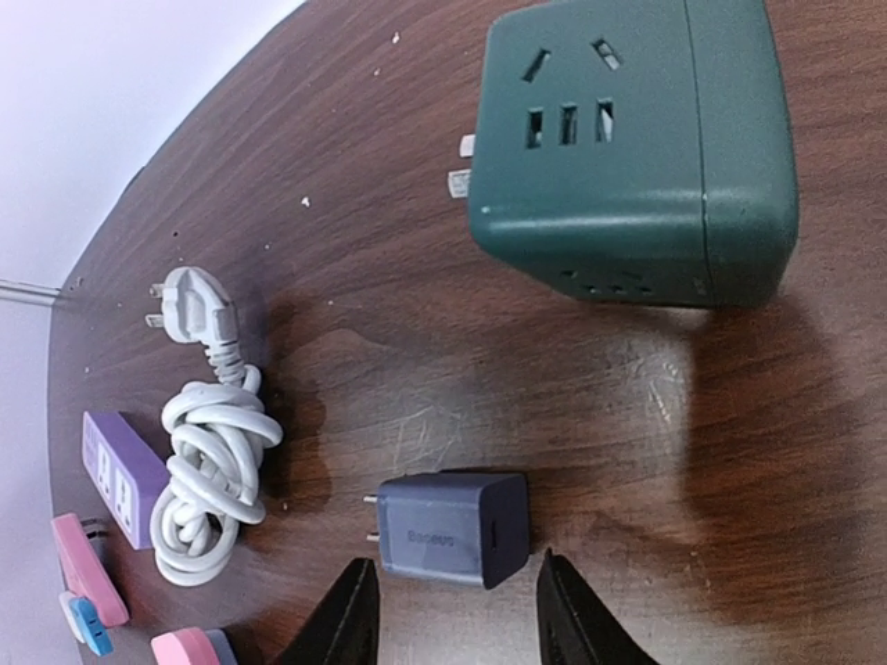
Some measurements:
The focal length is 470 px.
Q: Taking horizontal pixel position as a number rising toward the right, does the dark grey plug at x=453, y=527 score lower than the green cube socket at x=635, y=180?
A: yes
Q: If this photo were flipped top-to-bottom, would the dark grey plug at x=453, y=527 be to the left or right of the green cube socket at x=635, y=180?
A: left
Q: Would the lens need a longer focus distance for the green cube socket at x=635, y=180 than for the dark grey plug at x=453, y=527?
A: no
